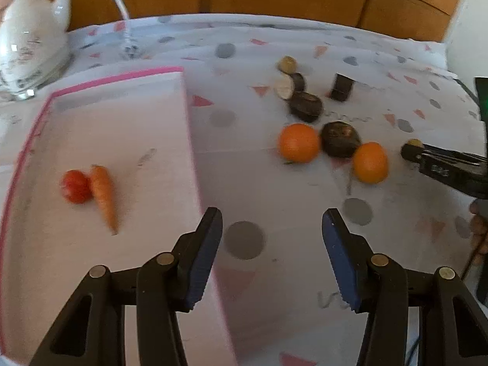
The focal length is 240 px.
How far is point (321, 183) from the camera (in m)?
0.217
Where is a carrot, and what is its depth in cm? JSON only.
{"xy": [104, 196], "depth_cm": 14.9}
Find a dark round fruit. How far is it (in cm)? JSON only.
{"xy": [340, 138], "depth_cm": 23.3}
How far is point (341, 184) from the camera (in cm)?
22.0
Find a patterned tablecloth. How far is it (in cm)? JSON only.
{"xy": [370, 73], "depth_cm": 40.3}
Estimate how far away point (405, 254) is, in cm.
17.3
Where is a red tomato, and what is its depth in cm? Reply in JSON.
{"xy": [75, 187], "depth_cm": 14.1}
